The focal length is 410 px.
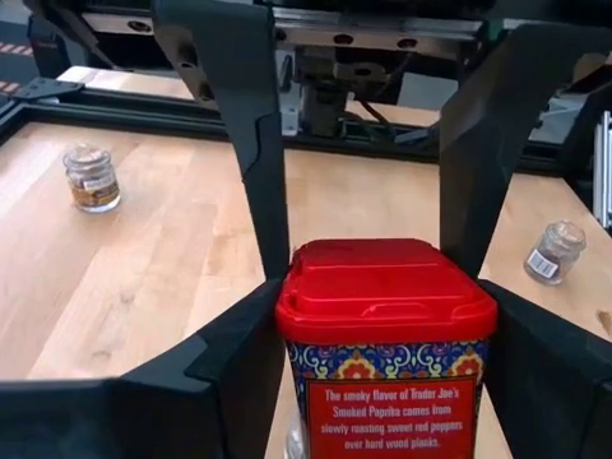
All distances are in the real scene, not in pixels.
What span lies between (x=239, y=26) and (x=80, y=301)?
1.005 ft

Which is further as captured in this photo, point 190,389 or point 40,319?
point 40,319

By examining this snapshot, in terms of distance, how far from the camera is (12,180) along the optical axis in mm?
443

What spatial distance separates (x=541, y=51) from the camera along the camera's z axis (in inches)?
3.95

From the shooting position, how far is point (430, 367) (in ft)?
0.258

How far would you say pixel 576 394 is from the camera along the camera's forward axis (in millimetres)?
59

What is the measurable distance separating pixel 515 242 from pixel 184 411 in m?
0.472

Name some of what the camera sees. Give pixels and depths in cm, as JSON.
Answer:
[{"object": "lid", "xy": [386, 296], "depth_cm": 8.2}]

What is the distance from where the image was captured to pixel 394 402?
0.262 feet

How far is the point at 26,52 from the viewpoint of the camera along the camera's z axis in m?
2.668

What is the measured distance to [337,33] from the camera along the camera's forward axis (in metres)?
0.124

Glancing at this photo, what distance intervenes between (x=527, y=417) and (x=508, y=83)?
0.081 m

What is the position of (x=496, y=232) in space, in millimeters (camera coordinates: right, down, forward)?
(219, 4, 459)

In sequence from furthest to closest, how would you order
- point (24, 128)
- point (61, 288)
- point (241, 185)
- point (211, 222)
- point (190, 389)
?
point (24, 128) → point (241, 185) → point (211, 222) → point (61, 288) → point (190, 389)

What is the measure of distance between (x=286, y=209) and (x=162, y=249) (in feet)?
1.001

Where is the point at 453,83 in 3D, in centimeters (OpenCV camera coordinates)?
(29.2, -29.0, 79.9)

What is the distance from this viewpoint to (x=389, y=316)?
0.078 meters

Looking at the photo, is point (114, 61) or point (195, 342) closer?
point (195, 342)
